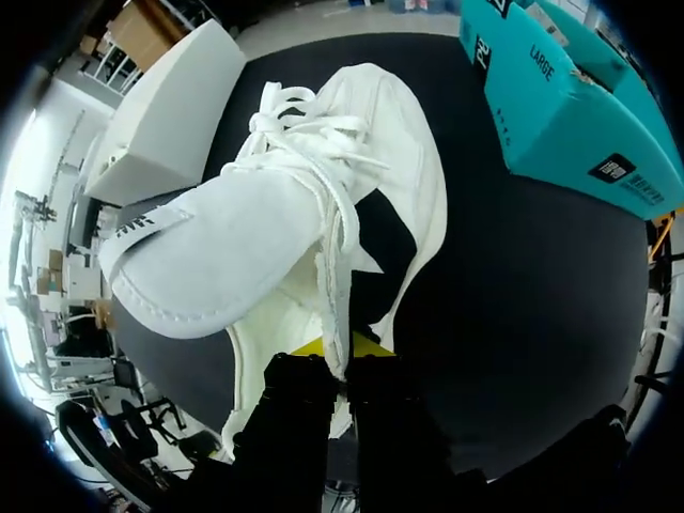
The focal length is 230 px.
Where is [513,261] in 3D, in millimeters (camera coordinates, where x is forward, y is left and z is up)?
(180, -170, -9)

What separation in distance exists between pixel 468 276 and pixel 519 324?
0.082m

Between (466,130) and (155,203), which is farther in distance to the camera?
(155,203)

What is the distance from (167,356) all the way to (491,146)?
571 millimetres

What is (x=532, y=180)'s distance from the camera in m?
0.180

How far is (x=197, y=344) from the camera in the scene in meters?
0.258

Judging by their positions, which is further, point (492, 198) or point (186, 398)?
point (186, 398)

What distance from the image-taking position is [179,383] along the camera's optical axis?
0.265 m

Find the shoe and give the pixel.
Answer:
(235,258)

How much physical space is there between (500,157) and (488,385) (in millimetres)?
247

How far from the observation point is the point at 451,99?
0.213m

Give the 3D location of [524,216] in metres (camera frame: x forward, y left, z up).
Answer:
(0.180, -0.190, 0.038)

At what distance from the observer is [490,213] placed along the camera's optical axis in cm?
19.1

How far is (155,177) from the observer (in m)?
0.238

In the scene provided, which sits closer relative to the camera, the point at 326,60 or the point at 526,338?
the point at 526,338

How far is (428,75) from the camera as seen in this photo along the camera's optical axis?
224mm

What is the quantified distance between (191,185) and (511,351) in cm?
47.2

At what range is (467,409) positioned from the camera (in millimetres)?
171
